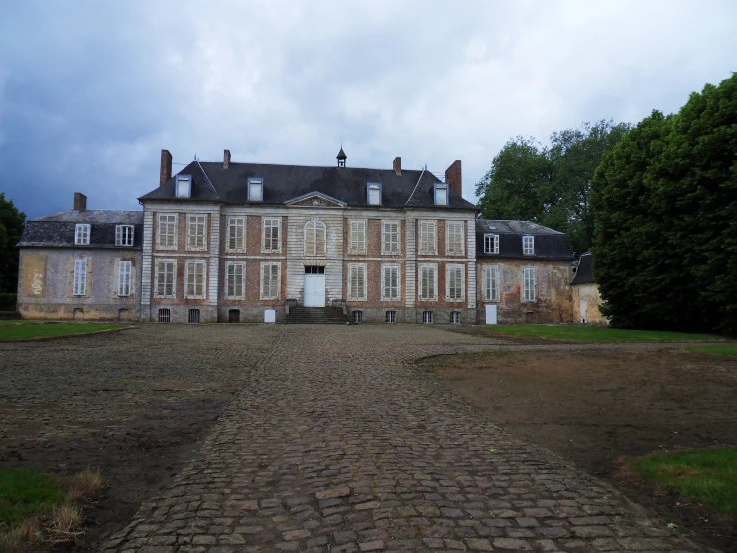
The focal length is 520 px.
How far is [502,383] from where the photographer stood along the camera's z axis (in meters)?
9.44

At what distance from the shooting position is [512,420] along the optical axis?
6812mm

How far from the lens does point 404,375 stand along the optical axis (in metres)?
10.4

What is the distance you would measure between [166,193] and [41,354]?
21318 mm

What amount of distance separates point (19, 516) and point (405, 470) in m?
2.89

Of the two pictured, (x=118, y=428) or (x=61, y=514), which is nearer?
(x=61, y=514)

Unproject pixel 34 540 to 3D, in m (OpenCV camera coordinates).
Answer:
(-2.06, 1.62, 3.22)

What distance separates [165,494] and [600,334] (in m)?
20.4

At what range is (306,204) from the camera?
110ft

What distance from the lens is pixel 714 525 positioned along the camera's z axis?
3.70 metres

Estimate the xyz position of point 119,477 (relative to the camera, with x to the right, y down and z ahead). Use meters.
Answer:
(-2.16, 1.74, 4.54)

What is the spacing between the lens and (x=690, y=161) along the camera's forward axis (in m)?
21.0

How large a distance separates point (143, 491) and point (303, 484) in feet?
4.27

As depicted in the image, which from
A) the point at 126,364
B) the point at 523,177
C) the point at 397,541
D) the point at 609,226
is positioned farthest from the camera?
the point at 523,177

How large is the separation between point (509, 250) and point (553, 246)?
3209 millimetres

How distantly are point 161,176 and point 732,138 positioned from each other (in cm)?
3134

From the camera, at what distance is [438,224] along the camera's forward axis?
34312 millimetres

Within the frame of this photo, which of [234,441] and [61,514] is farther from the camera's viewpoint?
[234,441]

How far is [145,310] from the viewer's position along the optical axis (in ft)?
105

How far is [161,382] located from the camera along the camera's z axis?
9289 mm

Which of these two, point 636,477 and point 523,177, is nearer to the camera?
point 636,477

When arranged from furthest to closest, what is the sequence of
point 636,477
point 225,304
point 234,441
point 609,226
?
point 225,304 > point 609,226 > point 234,441 > point 636,477

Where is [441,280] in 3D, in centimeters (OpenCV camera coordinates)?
(476, 29, 3422)
